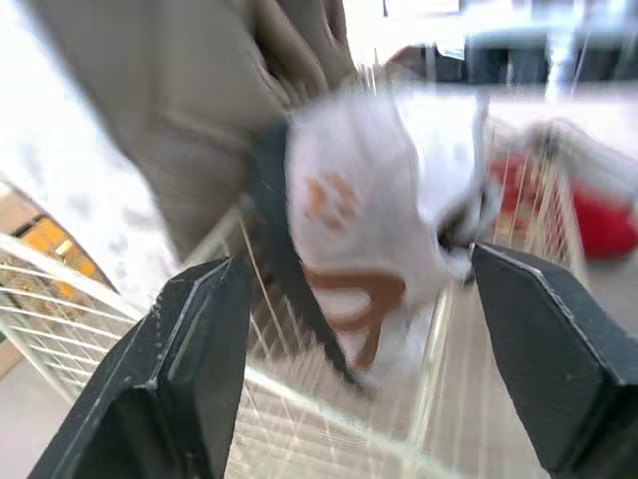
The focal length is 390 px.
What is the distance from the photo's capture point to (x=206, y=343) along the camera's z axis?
0.065m

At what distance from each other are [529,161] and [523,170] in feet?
0.059

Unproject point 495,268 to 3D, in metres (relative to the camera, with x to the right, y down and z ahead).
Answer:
(0.040, 0.007, 0.089)

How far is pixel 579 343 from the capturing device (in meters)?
0.061

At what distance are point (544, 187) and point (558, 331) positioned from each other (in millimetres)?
325

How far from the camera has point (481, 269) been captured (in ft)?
0.320

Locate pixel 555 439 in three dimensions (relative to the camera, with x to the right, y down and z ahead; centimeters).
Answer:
(4.0, 3.5, 6.7)

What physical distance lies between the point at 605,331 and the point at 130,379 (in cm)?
7.4

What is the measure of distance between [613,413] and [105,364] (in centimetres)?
7.7

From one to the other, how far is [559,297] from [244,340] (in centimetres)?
6.7

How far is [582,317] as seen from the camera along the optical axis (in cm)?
6.4

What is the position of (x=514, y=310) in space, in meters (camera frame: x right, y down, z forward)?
(0.039, 0.015, 0.079)

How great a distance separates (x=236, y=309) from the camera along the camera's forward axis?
0.086 m

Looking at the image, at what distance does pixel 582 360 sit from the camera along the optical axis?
60 mm

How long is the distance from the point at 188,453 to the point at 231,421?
0.051 ft

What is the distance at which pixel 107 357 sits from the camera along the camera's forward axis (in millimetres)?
61

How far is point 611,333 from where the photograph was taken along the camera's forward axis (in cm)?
6.2

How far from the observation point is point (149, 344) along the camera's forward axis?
6.1 centimetres
